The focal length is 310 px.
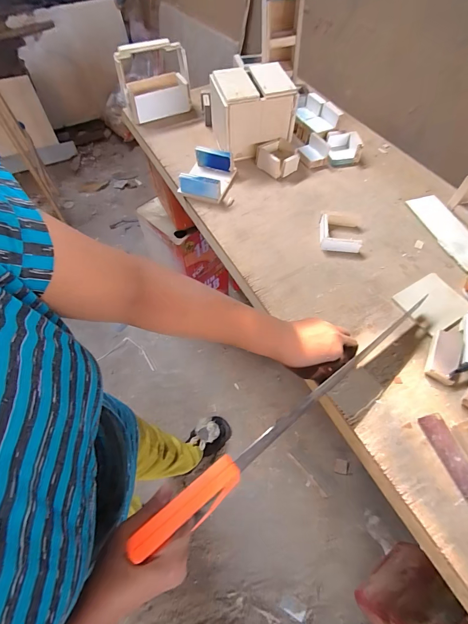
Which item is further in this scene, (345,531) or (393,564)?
(345,531)

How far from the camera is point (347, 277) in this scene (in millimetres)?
564

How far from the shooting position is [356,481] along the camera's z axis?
1064 mm

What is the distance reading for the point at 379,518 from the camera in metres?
1.007

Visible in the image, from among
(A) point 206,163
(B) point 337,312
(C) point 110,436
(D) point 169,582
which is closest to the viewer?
(D) point 169,582

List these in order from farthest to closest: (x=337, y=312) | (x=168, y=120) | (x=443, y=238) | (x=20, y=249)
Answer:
(x=168, y=120) → (x=443, y=238) → (x=337, y=312) → (x=20, y=249)

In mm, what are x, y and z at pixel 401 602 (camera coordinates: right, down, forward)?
(375, 652, 695)

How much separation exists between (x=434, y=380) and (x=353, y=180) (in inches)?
18.06

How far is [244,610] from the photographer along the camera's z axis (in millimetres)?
924

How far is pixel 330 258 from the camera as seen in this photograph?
586 mm

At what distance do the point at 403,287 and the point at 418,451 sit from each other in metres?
0.266

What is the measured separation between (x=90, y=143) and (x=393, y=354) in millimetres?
2196

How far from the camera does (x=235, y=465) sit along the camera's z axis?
32.4 cm

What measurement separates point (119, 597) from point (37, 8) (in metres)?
2.459

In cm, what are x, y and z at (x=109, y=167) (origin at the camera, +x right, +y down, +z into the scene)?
(-78.8, -91.7, 195.8)

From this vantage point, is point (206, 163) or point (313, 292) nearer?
point (313, 292)

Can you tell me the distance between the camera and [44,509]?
0.233 metres

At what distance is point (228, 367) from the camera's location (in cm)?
129.0

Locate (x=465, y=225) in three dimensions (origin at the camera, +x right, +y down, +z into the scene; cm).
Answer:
(45.8, -17.2, 61.2)

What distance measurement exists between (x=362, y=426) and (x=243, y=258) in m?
0.343

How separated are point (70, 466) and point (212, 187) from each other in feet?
1.794

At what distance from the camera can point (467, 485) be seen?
0.380 meters

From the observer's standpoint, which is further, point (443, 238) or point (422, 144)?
point (422, 144)
